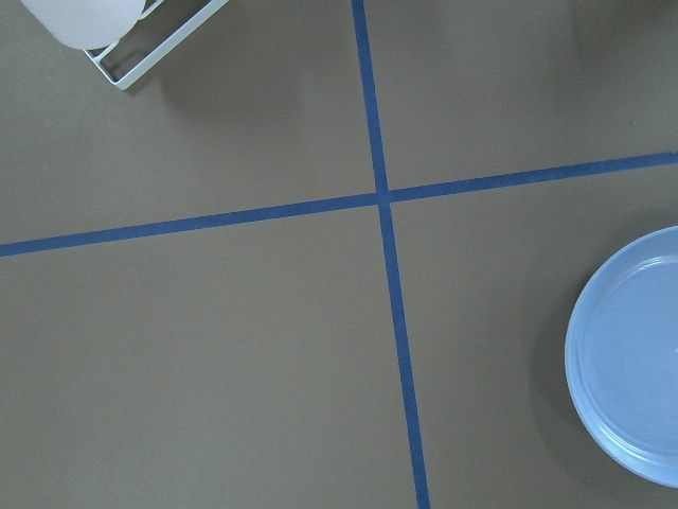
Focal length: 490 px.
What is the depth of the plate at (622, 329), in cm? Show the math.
True size ≈ 15.8 cm
Opposite edges: (621, 249), (621, 463)
Size in the image = 463 - 249 = 214 px
Depth = focal length * true size / size in the image = 490 * 15.8 / 214 = 36.2 cm
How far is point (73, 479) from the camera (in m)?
0.369
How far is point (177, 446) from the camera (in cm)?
37.2
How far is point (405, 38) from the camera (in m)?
0.418
